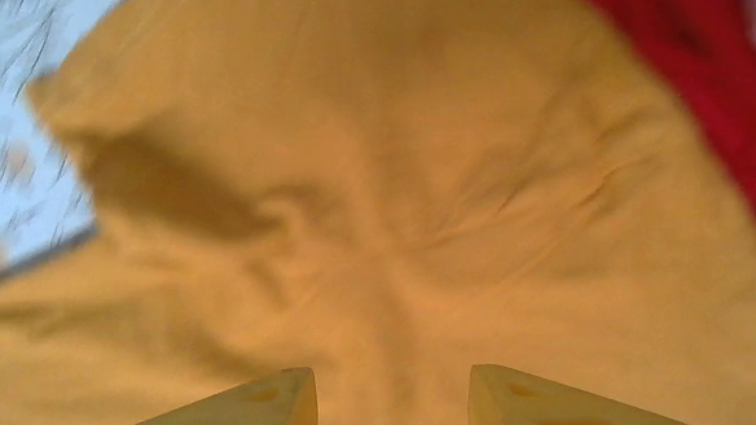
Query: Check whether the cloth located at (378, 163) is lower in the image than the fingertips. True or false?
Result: false
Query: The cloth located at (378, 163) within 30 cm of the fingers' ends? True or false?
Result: true
